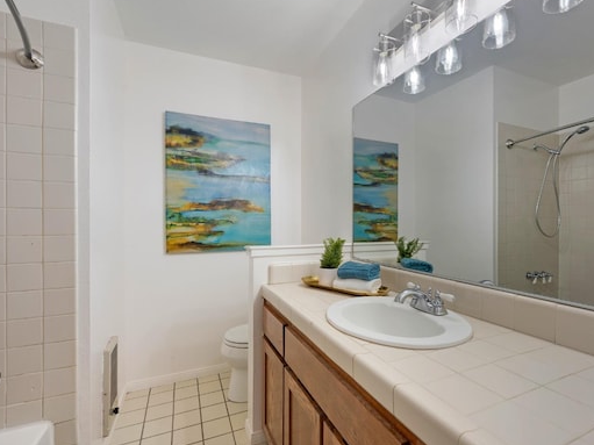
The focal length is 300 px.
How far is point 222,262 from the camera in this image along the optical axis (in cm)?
239

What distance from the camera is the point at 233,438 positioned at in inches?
63.9

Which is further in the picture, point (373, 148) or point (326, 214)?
point (326, 214)

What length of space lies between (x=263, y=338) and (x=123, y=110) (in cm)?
179

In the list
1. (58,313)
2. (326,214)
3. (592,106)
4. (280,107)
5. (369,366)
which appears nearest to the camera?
(369,366)

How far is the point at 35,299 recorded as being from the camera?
4.19 feet

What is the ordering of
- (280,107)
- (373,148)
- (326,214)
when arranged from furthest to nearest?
(280,107), (326,214), (373,148)

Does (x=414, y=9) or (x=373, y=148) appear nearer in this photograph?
(x=414, y=9)

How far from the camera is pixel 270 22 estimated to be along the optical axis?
1976 millimetres

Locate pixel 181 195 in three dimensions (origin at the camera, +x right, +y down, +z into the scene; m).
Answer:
(-0.82, -0.19, 2.28)

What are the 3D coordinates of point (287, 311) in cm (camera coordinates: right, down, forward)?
(-3, 34, 115)

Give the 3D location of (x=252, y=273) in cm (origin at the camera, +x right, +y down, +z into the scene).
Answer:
(-21, 25, 150)

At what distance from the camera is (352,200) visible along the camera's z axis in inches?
72.0

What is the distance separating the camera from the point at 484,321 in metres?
0.94

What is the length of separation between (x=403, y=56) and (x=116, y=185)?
176cm

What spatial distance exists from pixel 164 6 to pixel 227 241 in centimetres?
152

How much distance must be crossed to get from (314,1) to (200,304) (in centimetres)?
214

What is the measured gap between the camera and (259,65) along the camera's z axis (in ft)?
8.15

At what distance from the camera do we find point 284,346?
119 cm

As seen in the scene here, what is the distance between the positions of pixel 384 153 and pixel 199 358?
1.97 metres

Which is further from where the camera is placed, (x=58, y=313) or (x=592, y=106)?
(x=58, y=313)

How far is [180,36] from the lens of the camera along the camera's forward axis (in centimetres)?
215

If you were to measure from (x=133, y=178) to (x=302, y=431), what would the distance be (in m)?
1.93
